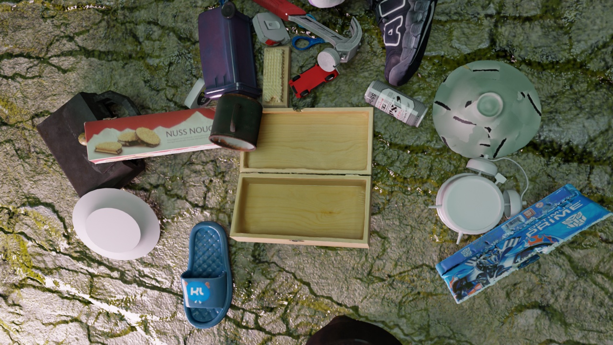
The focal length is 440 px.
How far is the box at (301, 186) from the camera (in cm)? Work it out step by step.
Opposite edges: (238, 178), (371, 177)
True size ≈ 24.2 cm
Size in pixels = √((371 − 238)² + (178 − 177)²) = 133 px
Depth = focal length × true size / size in pixels = 440 × 24.2 / 133 = 80.1 cm
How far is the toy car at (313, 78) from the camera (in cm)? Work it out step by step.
Opposite edges: (295, 94), (336, 69)
True size ≈ 9.0 cm
Size in pixels = √((336 − 295)² + (94 − 69)²) = 48 px
Depth = focal length × true size / size in pixels = 440 × 9.0 / 48 = 82.5 cm
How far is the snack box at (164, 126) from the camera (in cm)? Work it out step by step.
Opposite edges: (86, 144), (211, 129)
True size ≈ 23.6 cm
Size in pixels = √((211 − 86)² + (144 − 129)²) = 126 px
Depth = focal length × true size / size in pixels = 440 × 23.6 / 126 = 82.4 cm
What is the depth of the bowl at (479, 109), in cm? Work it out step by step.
Opposite edges: (432, 109), (541, 109)
True size ≈ 18.0 cm
Size in pixels = 541 − 432 = 109 px
Depth = focal length × true size / size in pixels = 440 × 18.0 / 109 = 72.7 cm
